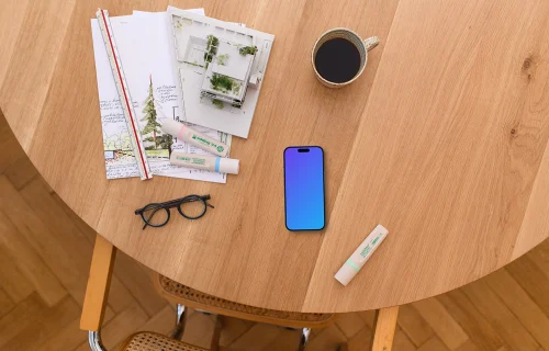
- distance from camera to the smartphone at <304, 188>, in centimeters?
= 122.3
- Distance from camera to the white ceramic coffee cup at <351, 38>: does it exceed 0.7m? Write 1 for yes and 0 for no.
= 1
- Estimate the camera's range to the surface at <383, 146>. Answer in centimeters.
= 122.9
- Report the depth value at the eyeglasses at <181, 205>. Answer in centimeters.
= 122.7
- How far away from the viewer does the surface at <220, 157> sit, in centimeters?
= 122.4
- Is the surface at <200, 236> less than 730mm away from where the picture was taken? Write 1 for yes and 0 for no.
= 0
